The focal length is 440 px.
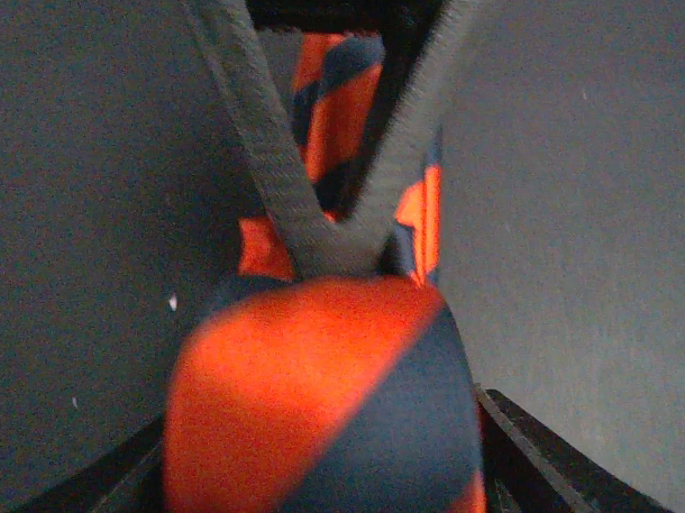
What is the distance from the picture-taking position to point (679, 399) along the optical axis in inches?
4.22

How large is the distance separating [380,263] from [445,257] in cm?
4.2

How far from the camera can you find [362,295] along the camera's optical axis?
7.1cm

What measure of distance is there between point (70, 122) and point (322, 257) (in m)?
0.113

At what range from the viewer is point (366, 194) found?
0.080 m

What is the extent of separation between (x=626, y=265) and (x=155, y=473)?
127 millimetres

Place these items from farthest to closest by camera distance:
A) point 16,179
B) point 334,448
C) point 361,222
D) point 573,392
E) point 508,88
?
1. point 508,88
2. point 16,179
3. point 573,392
4. point 361,222
5. point 334,448

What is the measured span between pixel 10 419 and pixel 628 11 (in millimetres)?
247

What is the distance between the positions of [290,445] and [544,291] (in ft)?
0.292

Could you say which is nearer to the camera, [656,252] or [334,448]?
[334,448]

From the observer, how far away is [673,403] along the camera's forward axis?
0.350 feet

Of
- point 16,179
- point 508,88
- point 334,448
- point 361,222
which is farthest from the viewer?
point 508,88

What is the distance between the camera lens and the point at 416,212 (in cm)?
8.7

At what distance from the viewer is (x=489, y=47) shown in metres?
0.163

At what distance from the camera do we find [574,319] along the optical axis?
4.57 inches

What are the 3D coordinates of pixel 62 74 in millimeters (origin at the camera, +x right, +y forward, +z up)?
(-97, 152, 63)

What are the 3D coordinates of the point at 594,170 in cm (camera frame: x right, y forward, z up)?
(8.0, 13.9, 2.7)

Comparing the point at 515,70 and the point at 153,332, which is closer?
the point at 153,332

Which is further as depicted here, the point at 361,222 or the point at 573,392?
the point at 573,392

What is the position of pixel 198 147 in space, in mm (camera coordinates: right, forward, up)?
(-46, 139, 34)

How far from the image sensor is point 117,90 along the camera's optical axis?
0.491 ft

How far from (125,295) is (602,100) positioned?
16.6 centimetres

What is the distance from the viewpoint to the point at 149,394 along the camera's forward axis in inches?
4.15
